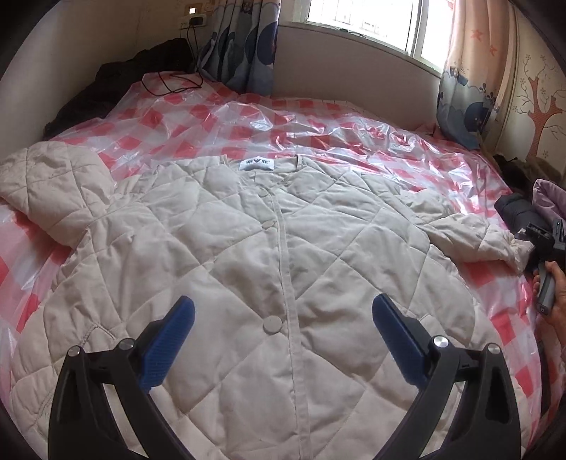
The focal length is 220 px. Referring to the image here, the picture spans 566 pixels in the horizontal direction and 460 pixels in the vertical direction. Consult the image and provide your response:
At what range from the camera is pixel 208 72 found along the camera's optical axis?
653 mm

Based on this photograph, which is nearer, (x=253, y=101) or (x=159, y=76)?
(x=159, y=76)

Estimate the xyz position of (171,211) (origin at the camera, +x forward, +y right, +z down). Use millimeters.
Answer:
(254, -146, -33)

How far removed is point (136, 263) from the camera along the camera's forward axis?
18.4 centimetres

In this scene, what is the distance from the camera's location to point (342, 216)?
0.970ft

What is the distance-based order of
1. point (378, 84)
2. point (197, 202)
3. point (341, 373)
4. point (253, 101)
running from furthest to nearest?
1. point (378, 84)
2. point (253, 101)
3. point (197, 202)
4. point (341, 373)

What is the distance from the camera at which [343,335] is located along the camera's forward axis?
0.158 metres

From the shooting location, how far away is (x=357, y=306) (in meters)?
0.179

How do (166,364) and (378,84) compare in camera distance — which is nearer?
(166,364)

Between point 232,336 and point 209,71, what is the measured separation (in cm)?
93.7

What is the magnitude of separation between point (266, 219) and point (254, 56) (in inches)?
30.81

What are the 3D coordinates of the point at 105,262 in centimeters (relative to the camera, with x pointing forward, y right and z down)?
(17.3, -19.0, 2.7)

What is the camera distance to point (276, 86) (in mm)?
797

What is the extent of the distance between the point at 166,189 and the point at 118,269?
160 mm

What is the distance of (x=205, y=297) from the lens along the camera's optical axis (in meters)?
0.171

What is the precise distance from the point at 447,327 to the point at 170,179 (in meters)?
0.439

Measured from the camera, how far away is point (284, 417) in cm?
10.2
